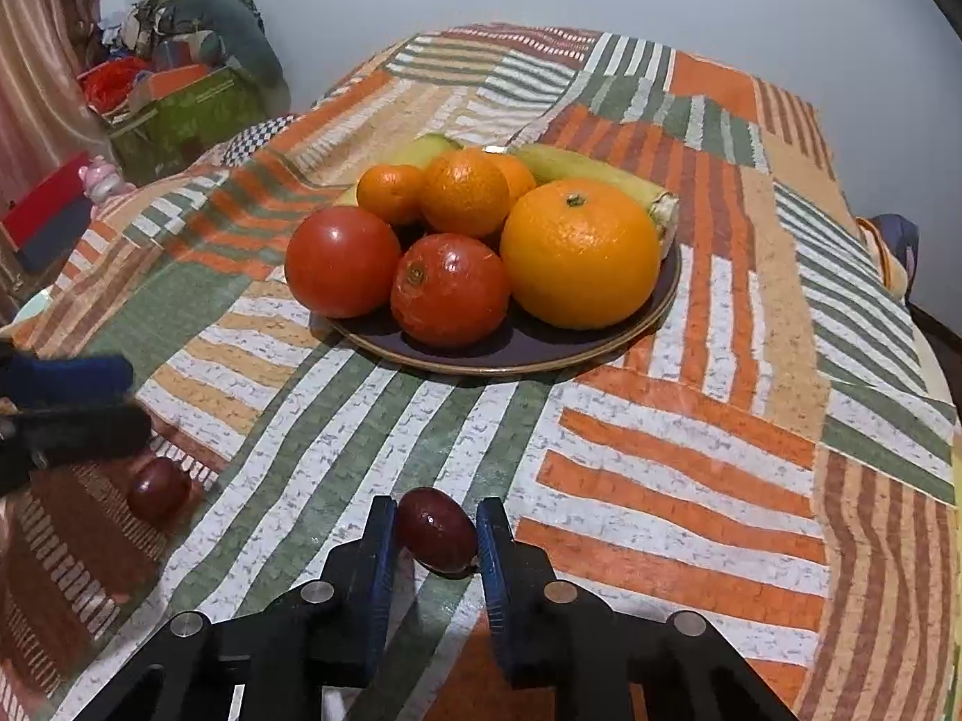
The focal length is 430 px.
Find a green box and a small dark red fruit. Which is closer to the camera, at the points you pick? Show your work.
Green box: at (207, 112), depth: about 103.1 cm
Small dark red fruit: at (435, 529), depth: about 11.4 cm
Compare the depths: 11.4 < 103.1
Answer: small dark red fruit
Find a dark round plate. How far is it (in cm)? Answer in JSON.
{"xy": [523, 347], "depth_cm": 16.8}
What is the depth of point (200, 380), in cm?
18.6
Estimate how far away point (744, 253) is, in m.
0.190
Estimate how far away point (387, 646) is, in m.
0.109
